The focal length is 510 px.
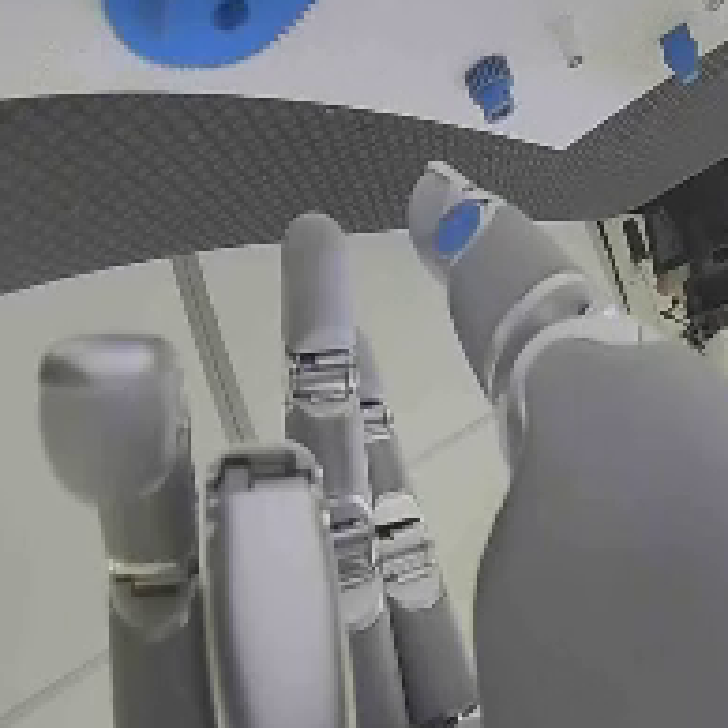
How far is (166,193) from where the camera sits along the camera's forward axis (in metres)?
0.244

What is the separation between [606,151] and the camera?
16.80 inches

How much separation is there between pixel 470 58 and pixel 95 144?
165 mm

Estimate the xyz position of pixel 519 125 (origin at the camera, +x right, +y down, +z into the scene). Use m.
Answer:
(0.098, -0.129, 0.315)

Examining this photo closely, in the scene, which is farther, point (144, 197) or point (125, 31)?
point (144, 197)

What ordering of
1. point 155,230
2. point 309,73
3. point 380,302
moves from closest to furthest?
point 309,73 < point 155,230 < point 380,302

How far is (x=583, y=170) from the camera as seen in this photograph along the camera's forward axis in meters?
0.464

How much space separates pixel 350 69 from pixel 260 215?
0.121 metres

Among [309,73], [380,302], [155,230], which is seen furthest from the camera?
[380,302]

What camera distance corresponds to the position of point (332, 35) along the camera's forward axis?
183mm

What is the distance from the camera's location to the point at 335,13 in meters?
0.171

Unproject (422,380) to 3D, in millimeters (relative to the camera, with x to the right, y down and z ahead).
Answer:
(141, 33, 1235)

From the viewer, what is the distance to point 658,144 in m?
0.450

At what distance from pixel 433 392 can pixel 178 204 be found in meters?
1.041

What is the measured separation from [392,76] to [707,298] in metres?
2.091

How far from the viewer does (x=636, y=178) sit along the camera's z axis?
1.813 ft

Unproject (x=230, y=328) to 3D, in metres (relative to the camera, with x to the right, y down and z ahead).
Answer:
(-0.245, -0.054, 0.936)

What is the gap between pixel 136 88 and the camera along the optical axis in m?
0.168

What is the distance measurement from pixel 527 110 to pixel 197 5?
237 mm

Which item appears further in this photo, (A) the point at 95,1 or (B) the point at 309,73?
(B) the point at 309,73

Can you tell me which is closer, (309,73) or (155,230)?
(309,73)

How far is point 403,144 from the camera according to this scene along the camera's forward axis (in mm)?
300

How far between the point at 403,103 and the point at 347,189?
86mm
